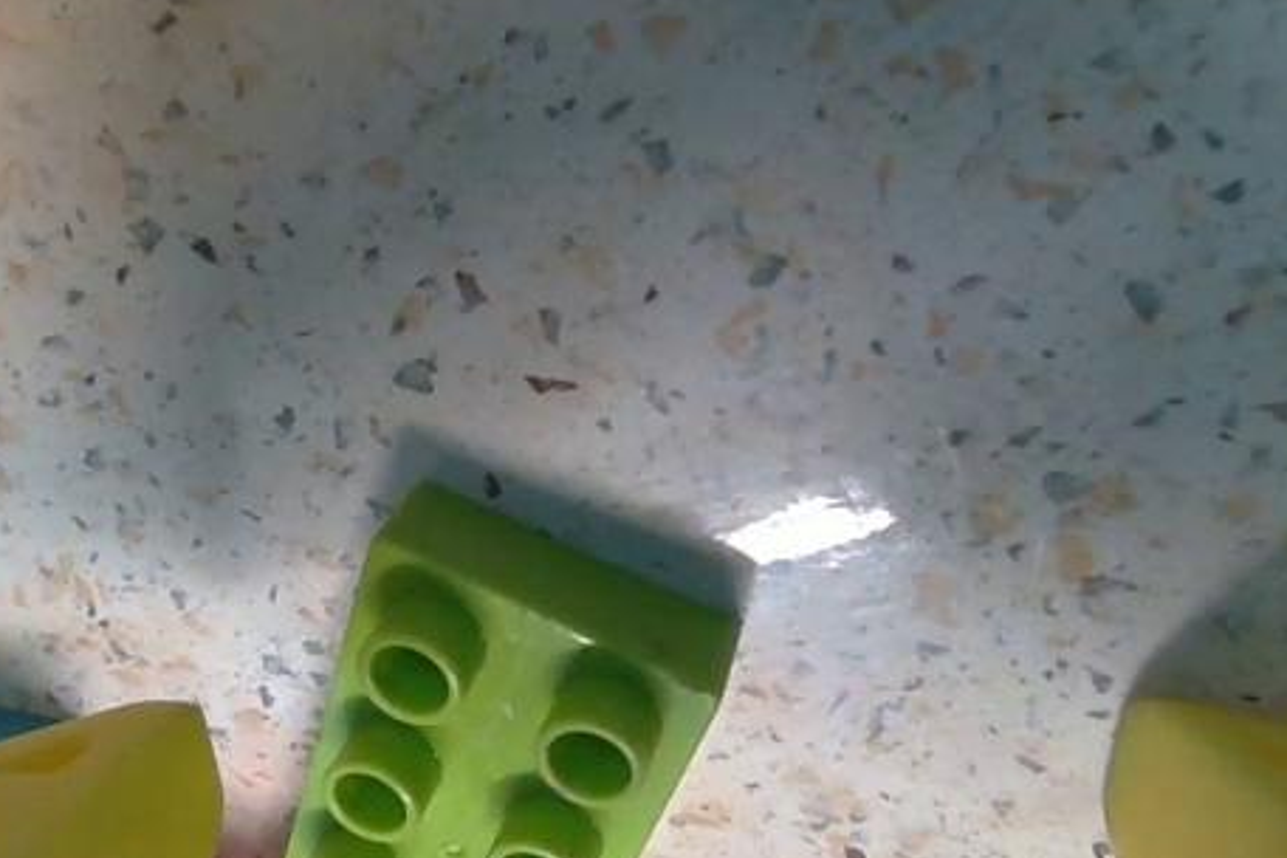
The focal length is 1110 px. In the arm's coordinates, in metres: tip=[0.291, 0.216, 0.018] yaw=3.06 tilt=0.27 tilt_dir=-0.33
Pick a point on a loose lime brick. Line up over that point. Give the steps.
Loose lime brick: at (500, 788)
Where the gripper would land: (661, 757)
Offset right in the image ≈ -0.015 m
Offset up in the image ≈ -0.006 m
Image right, in the arm's axes = (cos(yaw), sin(yaw)) = (cos(3.06), sin(3.06)) = (-0.997, 0.082)
Image up, in the arm's axes = (-sin(yaw), cos(yaw)) = (-0.082, -0.997)
Move = offset right × image right + offset up × image up = -0.015 × (-0.997, 0.082) + (-0.006) × (-0.082, -0.997) = (0.015, 0.005) m
Goal = tip + move = (0.291, 0.216) + (0.015, 0.005) = (0.306, 0.221) m
Distance to move = √(0.015² + 0.005²) = 0.016 m
Already lined up (within 0.02 m)? 0.016 < 0.02, so yes
